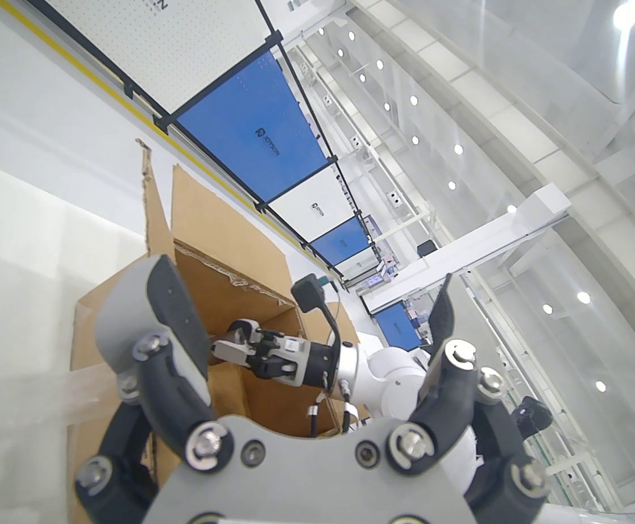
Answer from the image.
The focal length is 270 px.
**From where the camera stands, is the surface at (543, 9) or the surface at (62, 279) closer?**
The surface at (62, 279)

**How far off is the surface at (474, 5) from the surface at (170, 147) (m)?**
5.96 metres

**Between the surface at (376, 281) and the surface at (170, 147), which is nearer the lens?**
The surface at (170, 147)

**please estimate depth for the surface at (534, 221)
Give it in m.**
4.90 metres

